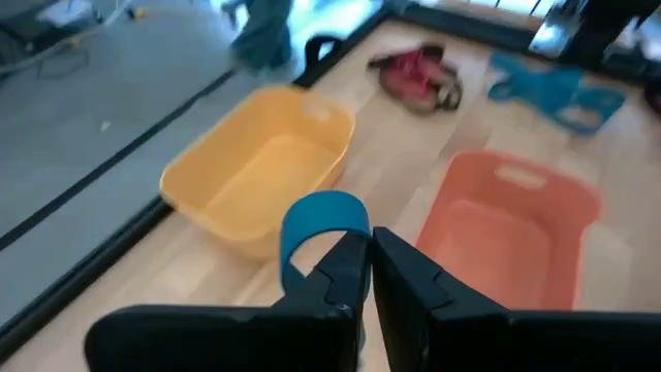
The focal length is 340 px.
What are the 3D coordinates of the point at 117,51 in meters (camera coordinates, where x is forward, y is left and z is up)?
(2.277, 1.489, 0.950)

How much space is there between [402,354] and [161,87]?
7.541 feet

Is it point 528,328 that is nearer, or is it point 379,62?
point 528,328

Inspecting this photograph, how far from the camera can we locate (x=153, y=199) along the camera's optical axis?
415 millimetres

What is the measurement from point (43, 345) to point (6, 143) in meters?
2.06

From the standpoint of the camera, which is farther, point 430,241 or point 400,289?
point 430,241

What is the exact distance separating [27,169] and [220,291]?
189.2cm

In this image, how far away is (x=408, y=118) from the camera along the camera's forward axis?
0.50 m

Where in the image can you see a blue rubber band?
(322,223)

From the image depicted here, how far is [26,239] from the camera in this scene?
1.38 metres

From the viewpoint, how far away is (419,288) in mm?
68

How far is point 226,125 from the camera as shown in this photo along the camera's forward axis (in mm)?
396

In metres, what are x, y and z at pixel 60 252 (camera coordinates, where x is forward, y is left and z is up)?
(1.336, 1.104, -0.256)

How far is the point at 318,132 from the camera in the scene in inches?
17.52

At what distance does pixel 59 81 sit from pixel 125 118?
68.5cm

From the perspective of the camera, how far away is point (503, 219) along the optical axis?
0.38 meters

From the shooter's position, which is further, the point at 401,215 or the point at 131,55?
the point at 131,55

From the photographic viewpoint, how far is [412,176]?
1.423ft
